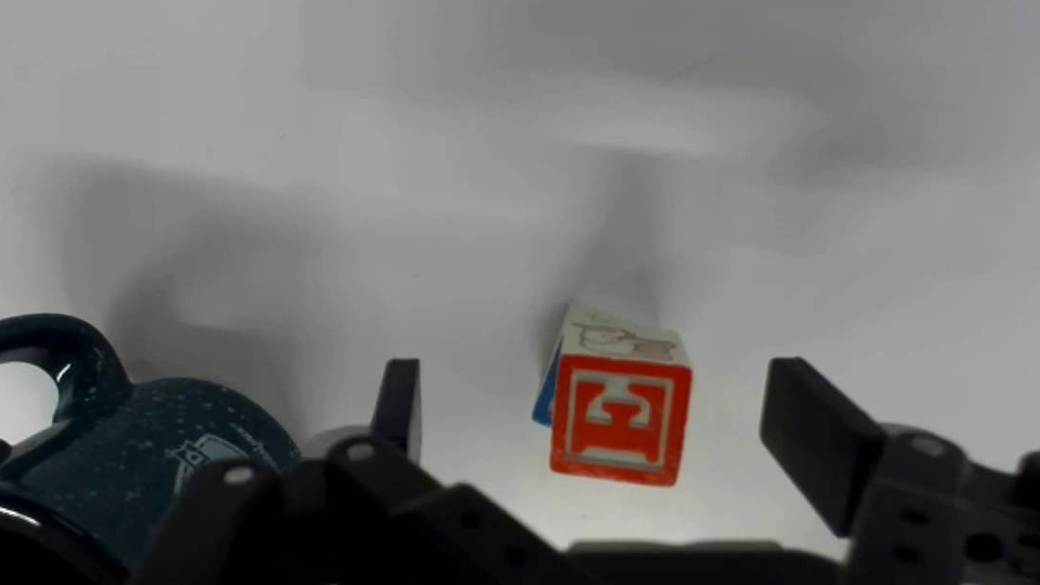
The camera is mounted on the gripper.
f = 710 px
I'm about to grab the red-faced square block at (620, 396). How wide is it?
Approximately 2.9 cm
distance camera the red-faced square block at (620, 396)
Approximately 16.1 cm
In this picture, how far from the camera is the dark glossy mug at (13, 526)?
Approximately 16.2 cm
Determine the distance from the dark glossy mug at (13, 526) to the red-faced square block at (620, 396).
Approximately 14.2 cm
